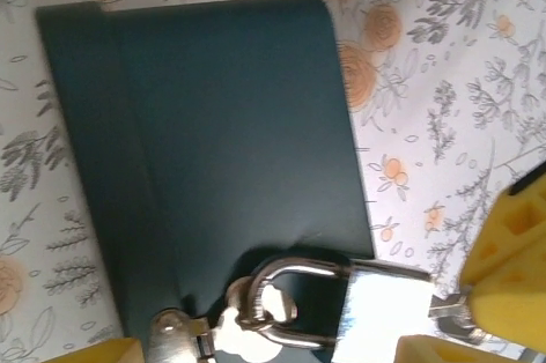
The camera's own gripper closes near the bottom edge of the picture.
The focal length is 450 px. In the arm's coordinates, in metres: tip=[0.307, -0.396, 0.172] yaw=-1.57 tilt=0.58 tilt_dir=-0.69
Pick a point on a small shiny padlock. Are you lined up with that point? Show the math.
Small shiny padlock: pixel (385, 312)
Where the gripper would land: (237, 327)
Gap right in the picture ≈ 0.037 m
Gap up in the picture ≈ 0.001 m
Picture right, in the arm's axes = (cos(yaw), sin(yaw)) = (cos(-1.57), sin(-1.57)) = (0.001, -1.000)
Picture up, in the arm's axes = (-sin(yaw), cos(yaw)) = (1.000, 0.001)
Move = gap right × picture right + gap up × picture up = 0.037 × (0.001, -1.000) + 0.001 × (1.000, 0.001) = (0.001, -0.037) m
New position = tip + move = (0.307, -0.396) + (0.001, -0.037) = (0.308, -0.433) m
Distance to move = √(0.001² + (-0.037)²) = 0.037 m
Lined up (within 0.02 m)? 0.037 ≥ 0.02, so no
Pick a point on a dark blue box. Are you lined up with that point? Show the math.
Dark blue box: pixel (222, 145)
Where the gripper would land: (237, 327)
Gap right in the picture ≈ -0.001 m
Gap up in the picture ≈ 0.046 m
Picture right, in the arm's axes = (cos(yaw), sin(yaw)) = (cos(-1.57), sin(-1.57)) = (0.001, -1.000)
Picture up, in the arm's axes = (-sin(yaw), cos(yaw)) = (1.000, 0.001)
Move = gap right × picture right + gap up × picture up = -0.001 × (0.001, -1.000) + 0.046 × (1.000, 0.001) = (0.046, 0.001) m
New position = tip + move = (0.307, -0.396) + (0.046, 0.001) = (0.353, -0.395) m
Distance to move = √(0.046² + 0.001²) = 0.046 m
Lined up (within 0.02 m)? 0.046 ≥ 0.02, so no
